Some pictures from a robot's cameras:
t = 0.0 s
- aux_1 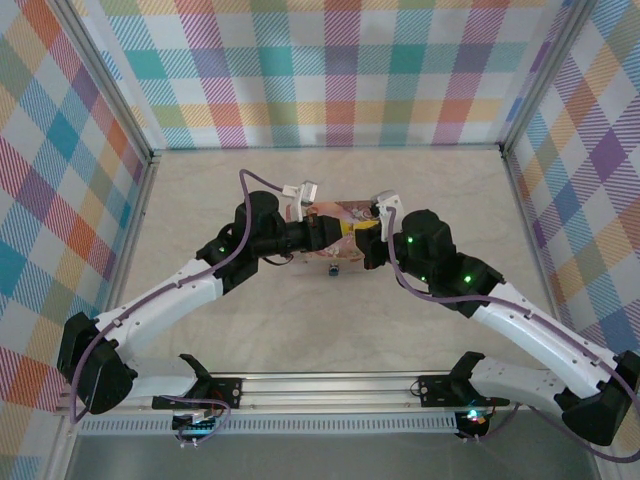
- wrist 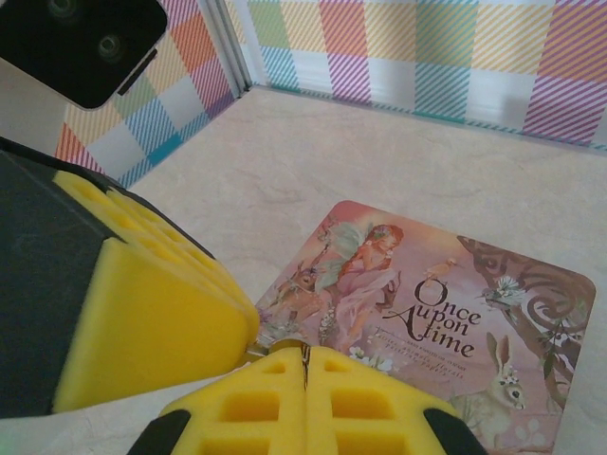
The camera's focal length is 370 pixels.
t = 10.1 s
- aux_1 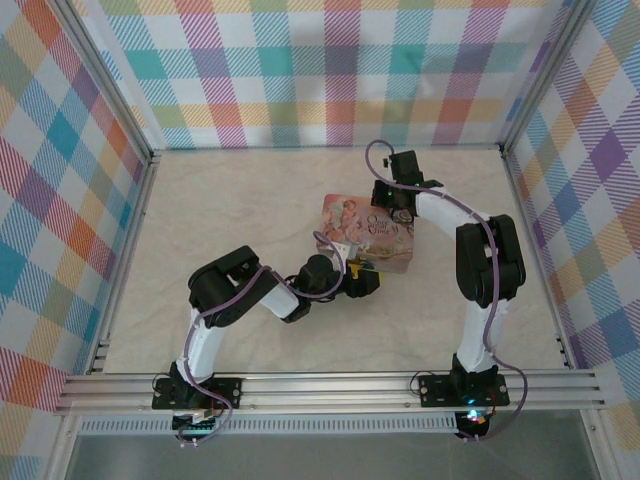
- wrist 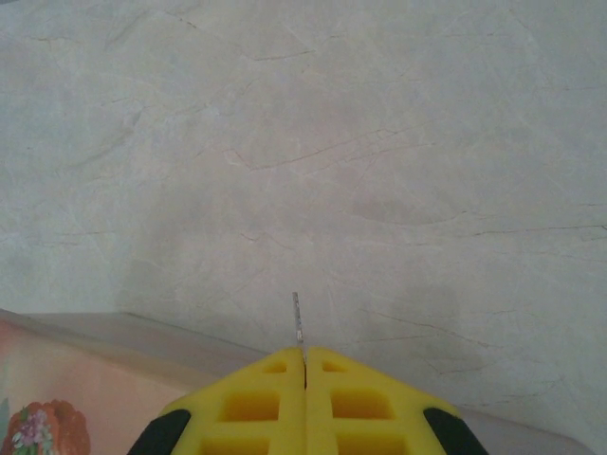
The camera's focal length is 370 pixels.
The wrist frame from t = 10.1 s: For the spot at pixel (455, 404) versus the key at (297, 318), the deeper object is the key at (297, 318).
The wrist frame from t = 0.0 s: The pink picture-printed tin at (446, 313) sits 0.307 metres from the camera.
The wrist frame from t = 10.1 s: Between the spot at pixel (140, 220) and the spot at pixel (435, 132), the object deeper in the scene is the spot at pixel (140, 220).
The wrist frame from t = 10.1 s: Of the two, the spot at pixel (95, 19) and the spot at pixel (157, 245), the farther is the spot at pixel (95, 19).
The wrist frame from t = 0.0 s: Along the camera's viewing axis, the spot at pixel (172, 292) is 0.080 metres out.
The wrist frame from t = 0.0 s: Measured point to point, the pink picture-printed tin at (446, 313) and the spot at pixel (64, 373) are 0.292 metres apart.
